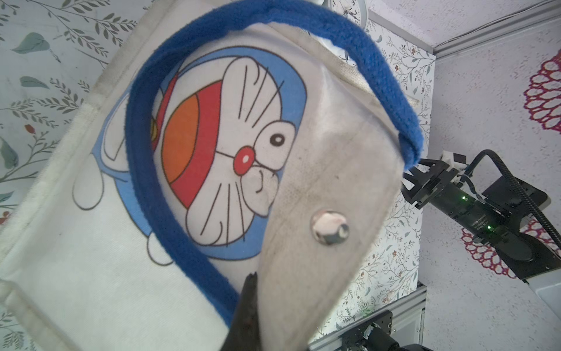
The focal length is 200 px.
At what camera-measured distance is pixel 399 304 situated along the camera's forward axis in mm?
610

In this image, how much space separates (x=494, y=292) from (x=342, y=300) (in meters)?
0.453

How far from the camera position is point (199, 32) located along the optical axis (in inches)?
5.39

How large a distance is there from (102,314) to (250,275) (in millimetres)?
123

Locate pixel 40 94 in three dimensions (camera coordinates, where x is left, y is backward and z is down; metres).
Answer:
(0.260, -0.223, -0.085)

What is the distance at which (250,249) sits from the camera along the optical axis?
0.120 meters

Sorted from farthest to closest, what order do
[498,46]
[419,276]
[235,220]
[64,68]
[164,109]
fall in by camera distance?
[419,276] → [498,46] → [64,68] → [164,109] → [235,220]

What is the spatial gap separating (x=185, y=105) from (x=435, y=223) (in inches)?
33.21

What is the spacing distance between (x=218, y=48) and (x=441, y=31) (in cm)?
73.9

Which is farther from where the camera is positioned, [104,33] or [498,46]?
[498,46]

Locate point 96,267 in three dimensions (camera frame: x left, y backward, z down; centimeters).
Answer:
(11.8, -13.5, 6.1)

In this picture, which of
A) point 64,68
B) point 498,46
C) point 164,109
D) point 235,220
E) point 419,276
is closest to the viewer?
point 235,220

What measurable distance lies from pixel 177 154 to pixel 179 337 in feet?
0.362

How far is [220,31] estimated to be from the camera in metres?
0.136

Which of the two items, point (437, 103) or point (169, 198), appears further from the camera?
point (437, 103)

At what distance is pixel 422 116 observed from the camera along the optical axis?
1.850 feet

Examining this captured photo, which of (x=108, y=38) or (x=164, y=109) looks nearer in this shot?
(x=164, y=109)

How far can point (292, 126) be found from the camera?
115 millimetres

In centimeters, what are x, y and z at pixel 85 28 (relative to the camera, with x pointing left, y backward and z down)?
(21.9, -23.5, -16.5)

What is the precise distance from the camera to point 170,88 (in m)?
0.147

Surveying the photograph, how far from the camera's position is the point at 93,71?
0.792 feet

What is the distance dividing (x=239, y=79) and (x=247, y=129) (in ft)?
0.109

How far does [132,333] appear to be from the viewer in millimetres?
126
